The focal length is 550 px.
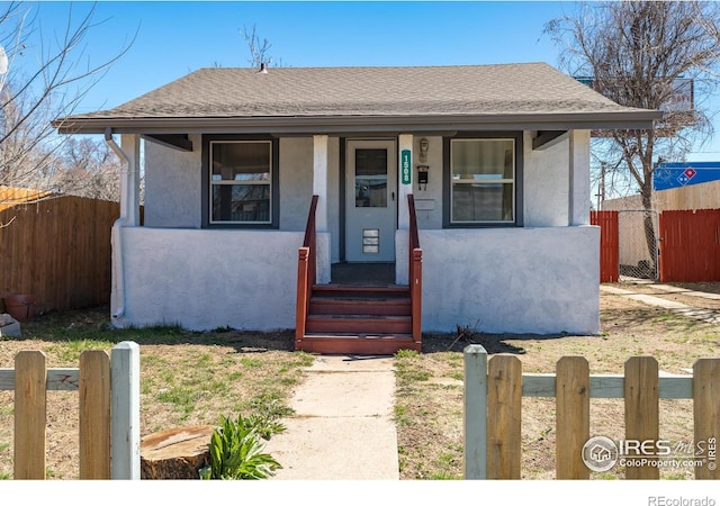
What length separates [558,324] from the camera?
27.8 feet

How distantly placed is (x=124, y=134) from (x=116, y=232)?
158cm

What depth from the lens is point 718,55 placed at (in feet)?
38.8

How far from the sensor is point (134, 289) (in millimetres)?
8844

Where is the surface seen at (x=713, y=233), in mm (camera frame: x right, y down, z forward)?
(9642, -537, 14945)

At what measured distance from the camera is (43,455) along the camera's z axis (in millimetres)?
2412

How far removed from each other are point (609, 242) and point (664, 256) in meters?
1.50

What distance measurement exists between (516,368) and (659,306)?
407 inches

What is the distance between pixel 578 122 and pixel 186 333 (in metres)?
6.74

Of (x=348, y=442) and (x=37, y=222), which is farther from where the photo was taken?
(x=37, y=222)

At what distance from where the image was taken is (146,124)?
8531 mm

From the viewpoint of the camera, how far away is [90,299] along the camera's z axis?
1103cm

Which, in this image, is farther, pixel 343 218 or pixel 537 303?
pixel 343 218

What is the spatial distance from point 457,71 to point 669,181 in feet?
57.9

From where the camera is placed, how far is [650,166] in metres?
16.1

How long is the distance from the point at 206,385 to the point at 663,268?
14.2 meters

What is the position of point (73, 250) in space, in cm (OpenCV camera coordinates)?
(-548, -5, 1050)

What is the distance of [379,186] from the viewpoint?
10.5m

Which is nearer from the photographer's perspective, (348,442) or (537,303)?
(348,442)

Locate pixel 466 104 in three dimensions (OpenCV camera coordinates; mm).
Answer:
(1754, -2459, 9047)

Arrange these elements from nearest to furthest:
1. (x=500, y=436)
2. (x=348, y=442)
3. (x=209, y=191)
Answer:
(x=500, y=436), (x=348, y=442), (x=209, y=191)

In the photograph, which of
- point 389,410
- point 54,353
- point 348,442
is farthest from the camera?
point 54,353

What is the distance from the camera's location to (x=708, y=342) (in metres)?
7.73
